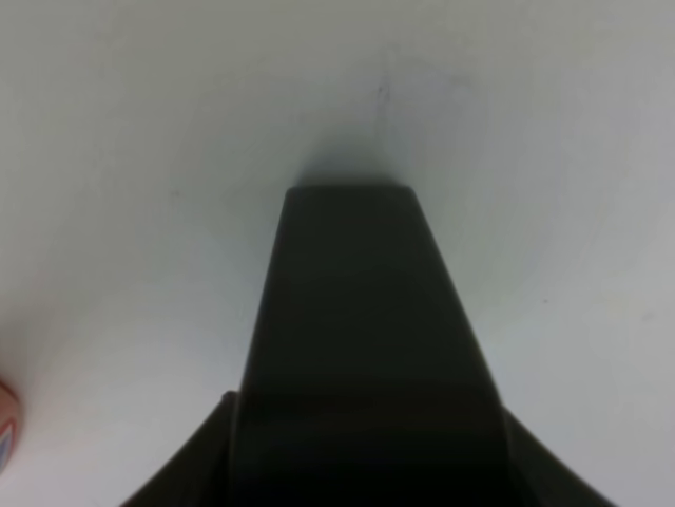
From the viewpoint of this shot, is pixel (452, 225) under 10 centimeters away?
No.

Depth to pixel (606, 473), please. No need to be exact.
22 centimeters.

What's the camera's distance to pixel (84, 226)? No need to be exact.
18 centimeters.

